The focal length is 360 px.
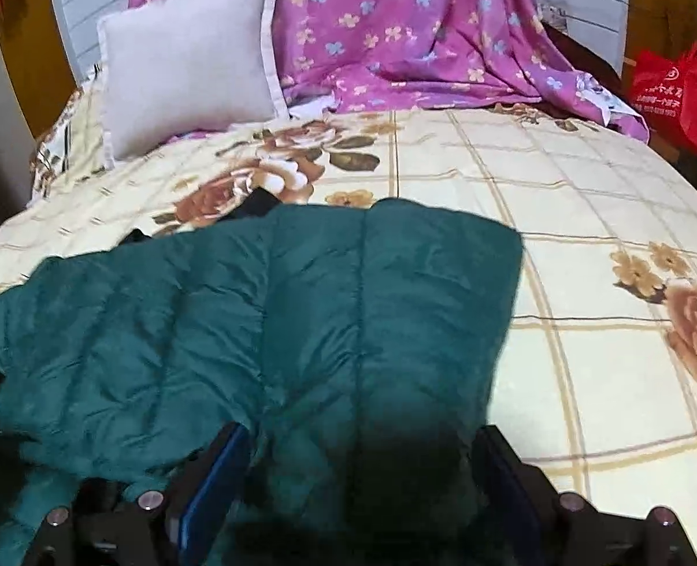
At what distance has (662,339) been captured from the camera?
184 millimetres

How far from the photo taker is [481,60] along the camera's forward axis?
67.0 centimetres

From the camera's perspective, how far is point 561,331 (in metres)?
0.203

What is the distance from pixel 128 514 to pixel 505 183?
0.392 metres

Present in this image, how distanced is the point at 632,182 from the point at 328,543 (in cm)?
51.8

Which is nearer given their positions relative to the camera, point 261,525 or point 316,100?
point 261,525

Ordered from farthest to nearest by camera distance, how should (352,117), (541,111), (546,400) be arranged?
(541,111) → (352,117) → (546,400)

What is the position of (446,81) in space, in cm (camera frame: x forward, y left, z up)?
(69.0, -21.4, 46.8)

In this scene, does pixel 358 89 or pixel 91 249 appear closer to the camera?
pixel 91 249

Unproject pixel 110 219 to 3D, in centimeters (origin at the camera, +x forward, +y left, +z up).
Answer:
(41.3, 33.4, 10.2)

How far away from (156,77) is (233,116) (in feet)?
0.648

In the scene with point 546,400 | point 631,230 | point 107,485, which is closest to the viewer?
point 107,485

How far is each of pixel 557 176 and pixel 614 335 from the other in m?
0.235

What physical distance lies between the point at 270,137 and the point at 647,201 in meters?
0.535

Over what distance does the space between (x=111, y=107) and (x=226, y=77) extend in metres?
0.271

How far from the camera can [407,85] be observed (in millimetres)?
713

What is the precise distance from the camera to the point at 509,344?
7.94 inches

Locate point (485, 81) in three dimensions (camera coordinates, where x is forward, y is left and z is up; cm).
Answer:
(66.6, -29.8, 46.8)

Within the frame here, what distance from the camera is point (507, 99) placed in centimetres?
65.2

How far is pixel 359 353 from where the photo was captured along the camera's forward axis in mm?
134

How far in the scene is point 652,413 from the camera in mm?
149

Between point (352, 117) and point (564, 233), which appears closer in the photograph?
point (564, 233)

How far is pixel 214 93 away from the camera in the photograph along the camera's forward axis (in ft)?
1.996
